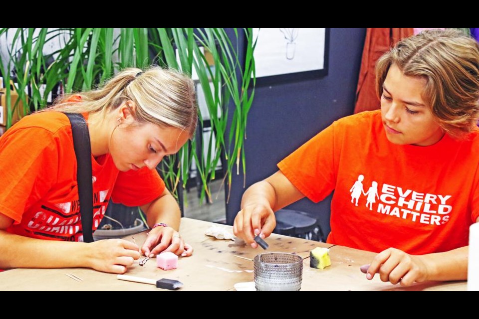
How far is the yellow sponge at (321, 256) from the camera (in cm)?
145.6
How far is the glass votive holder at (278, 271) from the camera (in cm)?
125.5
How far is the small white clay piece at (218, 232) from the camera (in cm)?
171.5
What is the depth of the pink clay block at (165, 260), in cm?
143.0
